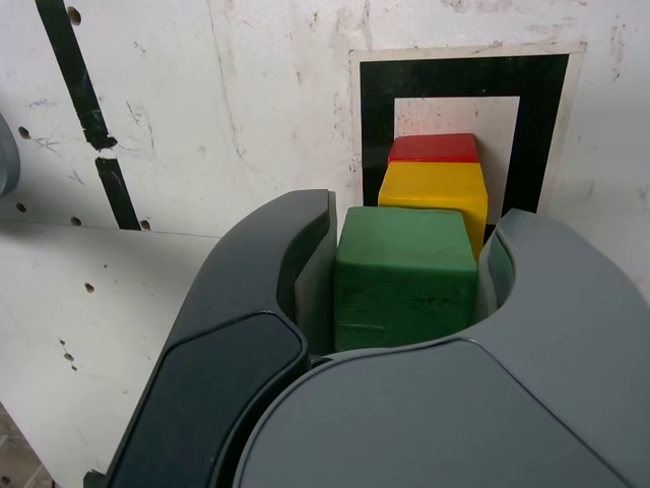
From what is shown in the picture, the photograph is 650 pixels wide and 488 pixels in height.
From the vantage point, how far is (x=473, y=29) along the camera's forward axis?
0.182 meters

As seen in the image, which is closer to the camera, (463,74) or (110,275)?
(463,74)

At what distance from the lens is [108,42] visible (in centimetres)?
23.0

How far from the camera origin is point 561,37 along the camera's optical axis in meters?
0.175

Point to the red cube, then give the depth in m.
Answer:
[433,147], 0.191 m

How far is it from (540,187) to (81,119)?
0.941 ft

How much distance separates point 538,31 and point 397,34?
0.206ft

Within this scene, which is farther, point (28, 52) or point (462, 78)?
point (28, 52)

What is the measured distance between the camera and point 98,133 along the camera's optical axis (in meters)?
0.264

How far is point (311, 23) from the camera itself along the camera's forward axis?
19.9 cm

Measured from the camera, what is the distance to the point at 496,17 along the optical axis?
0.178 m

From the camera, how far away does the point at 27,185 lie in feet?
0.999

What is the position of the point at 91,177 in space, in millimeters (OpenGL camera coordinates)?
(-166, 49, -284)

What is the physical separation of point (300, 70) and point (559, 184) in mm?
149

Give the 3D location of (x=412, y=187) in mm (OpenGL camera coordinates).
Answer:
(36, 22, -156)

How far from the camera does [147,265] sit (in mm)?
313

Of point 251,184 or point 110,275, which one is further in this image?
point 110,275

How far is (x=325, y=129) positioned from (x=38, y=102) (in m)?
0.200

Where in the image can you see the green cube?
(404,275)

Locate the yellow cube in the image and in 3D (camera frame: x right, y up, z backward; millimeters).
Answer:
(433,190), at (42, 21, -151)
